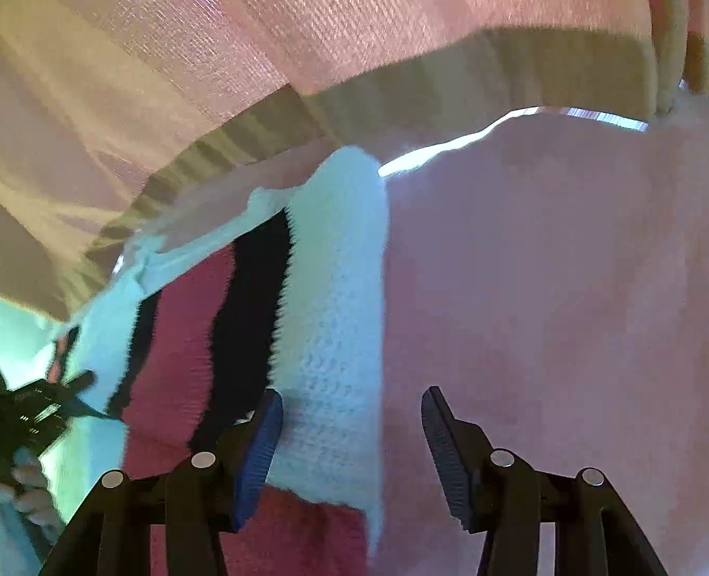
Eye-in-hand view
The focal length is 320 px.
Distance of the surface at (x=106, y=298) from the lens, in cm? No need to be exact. Roughly 36 cm.
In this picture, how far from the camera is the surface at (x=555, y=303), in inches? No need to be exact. The camera is 5 in from the surface at (x=555, y=303).
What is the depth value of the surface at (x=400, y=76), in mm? Approximately 179 mm.
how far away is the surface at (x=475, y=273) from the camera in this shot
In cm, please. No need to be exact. 15 cm or so.
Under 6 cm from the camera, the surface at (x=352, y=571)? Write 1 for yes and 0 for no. 0
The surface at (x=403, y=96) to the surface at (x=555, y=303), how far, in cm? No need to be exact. About 16 cm apart.
